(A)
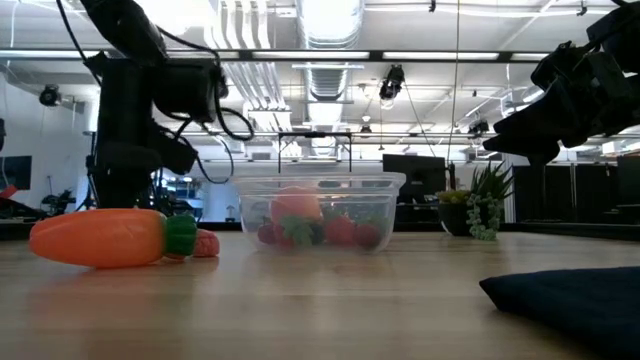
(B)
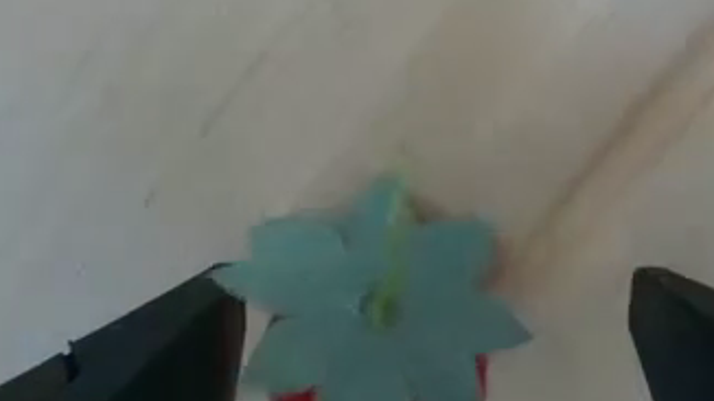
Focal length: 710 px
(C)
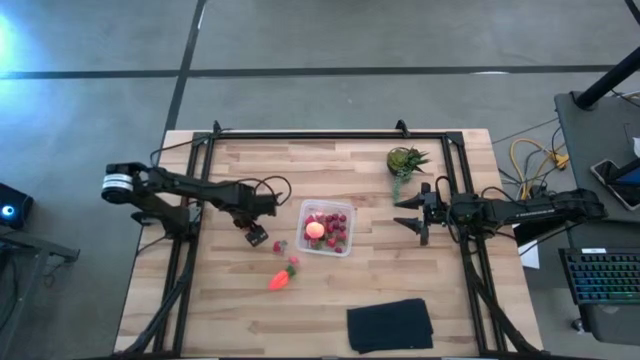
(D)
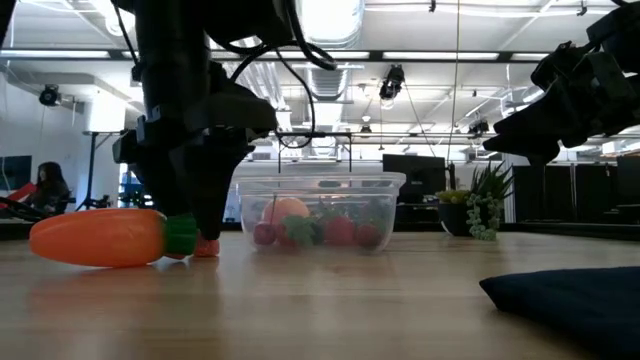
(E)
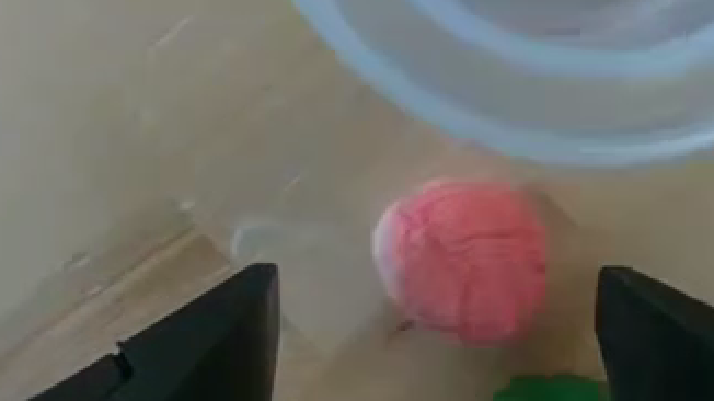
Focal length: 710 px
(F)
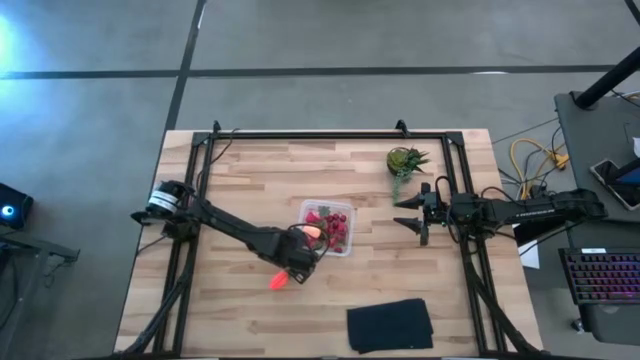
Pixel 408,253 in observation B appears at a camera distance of 10 cm.
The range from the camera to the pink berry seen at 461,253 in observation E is 12 cm.
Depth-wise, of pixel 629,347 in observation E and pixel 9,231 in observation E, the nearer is pixel 629,347 in observation E.
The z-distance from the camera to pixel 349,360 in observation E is 13 cm.
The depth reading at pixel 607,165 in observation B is 11 cm.
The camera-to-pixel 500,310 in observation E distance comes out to 12 cm.
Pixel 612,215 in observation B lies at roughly 11 cm from the camera.
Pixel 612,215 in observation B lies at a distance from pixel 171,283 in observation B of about 7 cm.
